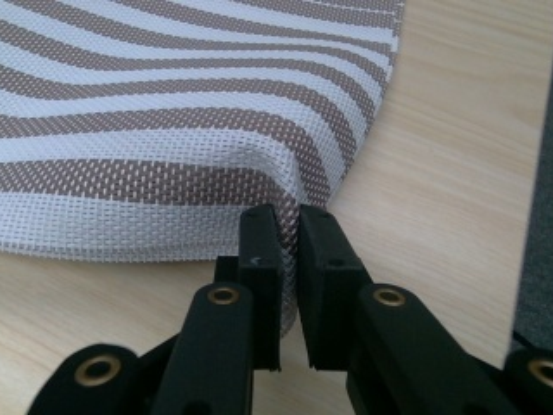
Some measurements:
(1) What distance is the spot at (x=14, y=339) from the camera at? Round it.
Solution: 4 in.
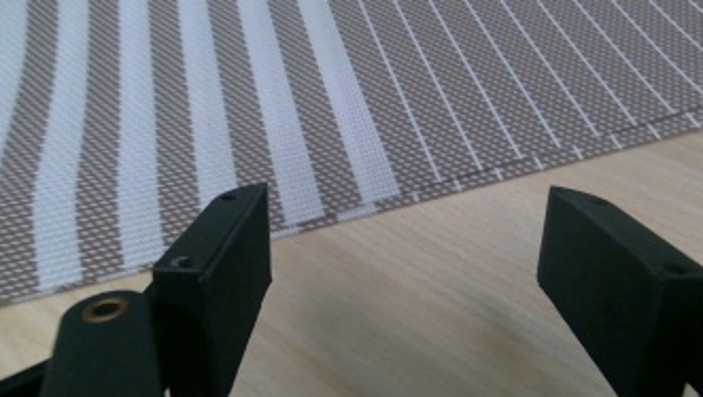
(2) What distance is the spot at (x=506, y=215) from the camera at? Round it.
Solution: 5 in.
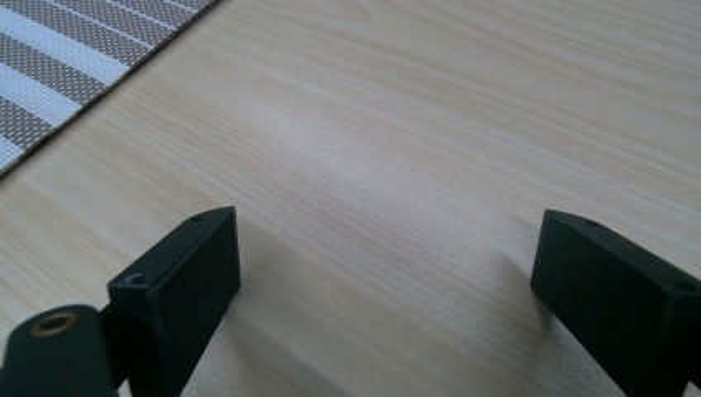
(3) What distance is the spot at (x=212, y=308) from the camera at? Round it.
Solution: 3 in.
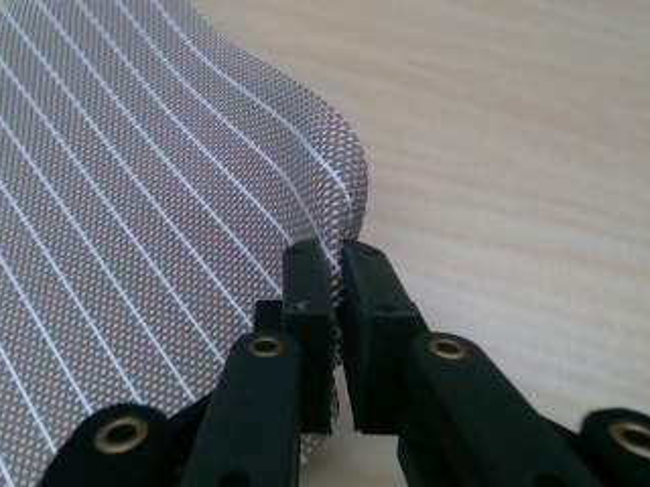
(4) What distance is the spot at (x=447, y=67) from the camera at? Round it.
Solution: 8 in.
